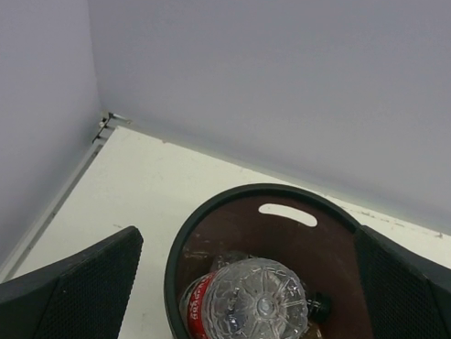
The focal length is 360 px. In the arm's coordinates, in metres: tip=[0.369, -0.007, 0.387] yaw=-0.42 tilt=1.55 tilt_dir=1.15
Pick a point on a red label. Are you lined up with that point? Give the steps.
Red label: pixel (196, 310)
Going straight down, the gripper lands at: (213, 323)
Gap right in the picture ≈ -0.008 m
Gap up in the picture ≈ 0.018 m
Picture right, in the arm's axes = (cos(yaw), sin(yaw)) = (cos(-0.42), sin(-0.42)) = (0.913, -0.408)
Picture up, in the arm's axes = (-sin(yaw), cos(yaw)) = (0.408, 0.913)
Move = gap right · picture right + gap up · picture up = -0.008 · (0.913, -0.408) + 0.018 · (0.408, 0.913) = (0.000, 0.020) m
Goal = tip + move = (0.369, -0.007) + (0.000, 0.020) = (0.369, 0.013) m
Distance to move = √(0.000² + 0.020²) = 0.02000 m
Lined up (within 0.02 m)? 0.02000 ≥ 0.02, so no
